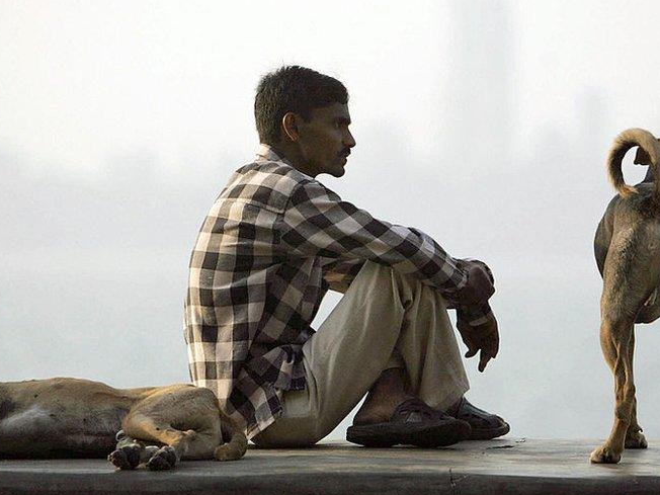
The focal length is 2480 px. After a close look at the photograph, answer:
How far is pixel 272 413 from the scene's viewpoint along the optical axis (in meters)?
8.06

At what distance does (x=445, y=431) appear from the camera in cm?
796

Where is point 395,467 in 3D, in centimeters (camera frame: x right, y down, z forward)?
(17, 56, 637)

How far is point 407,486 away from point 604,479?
1.53 feet

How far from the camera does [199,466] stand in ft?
21.7

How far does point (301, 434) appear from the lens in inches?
324

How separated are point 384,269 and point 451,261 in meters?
0.23

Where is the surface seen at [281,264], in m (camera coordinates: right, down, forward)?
(-0.16, 0.06, 8.42)

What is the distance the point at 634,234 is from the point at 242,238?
1.96 metres

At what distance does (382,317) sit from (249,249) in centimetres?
50

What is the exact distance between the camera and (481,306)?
8498 mm

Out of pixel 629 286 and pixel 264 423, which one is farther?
pixel 264 423

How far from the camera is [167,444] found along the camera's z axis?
699 cm

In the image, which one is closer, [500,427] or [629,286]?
[629,286]

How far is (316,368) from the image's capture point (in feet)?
27.1

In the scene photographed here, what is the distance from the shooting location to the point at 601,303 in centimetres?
688

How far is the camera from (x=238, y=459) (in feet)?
23.3

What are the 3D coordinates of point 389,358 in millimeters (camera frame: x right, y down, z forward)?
(201, 378, 8415)

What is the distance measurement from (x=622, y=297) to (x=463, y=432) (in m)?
1.45

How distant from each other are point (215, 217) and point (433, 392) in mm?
967
